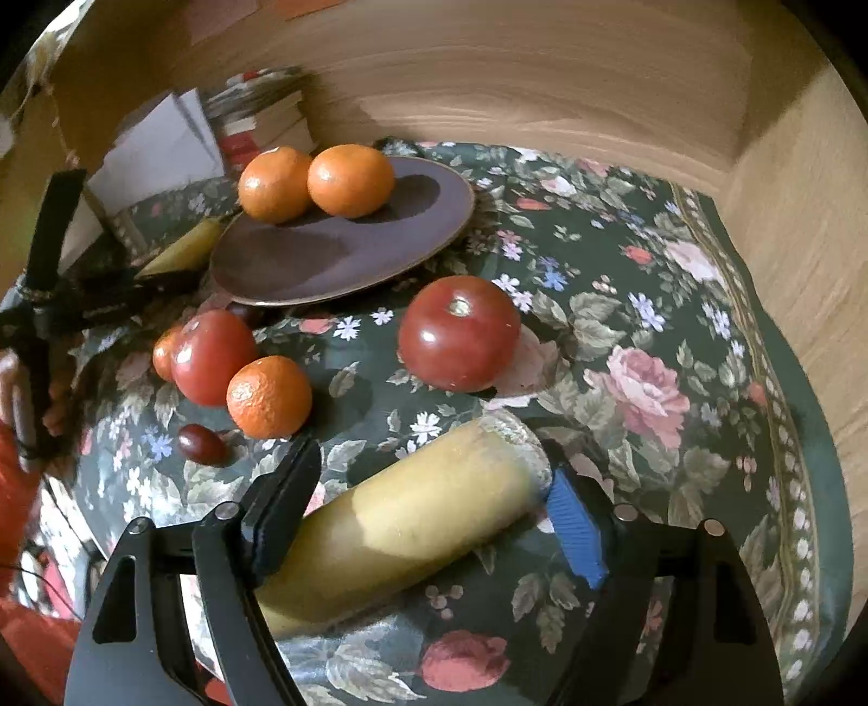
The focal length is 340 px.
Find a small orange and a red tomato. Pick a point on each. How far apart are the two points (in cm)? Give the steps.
Small orange: at (269, 398), depth ≈ 11.7 cm
Red tomato: at (459, 327), depth ≈ 11.7 cm
Gap across the image ≈ 7.6 cm
Depth gap = 11.7 - 11.7 = 0.0 cm
Straight-line distance = √(gap across the image² + depth gap²) = √(7.6² + 0.0²) = 7.6 cm
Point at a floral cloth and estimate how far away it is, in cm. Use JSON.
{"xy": [646, 373], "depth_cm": 13.9}
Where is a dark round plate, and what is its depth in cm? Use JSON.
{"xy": [314, 258], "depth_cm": 20.8}
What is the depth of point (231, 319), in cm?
13.7
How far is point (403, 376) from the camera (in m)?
0.15
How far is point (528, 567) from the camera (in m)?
0.09
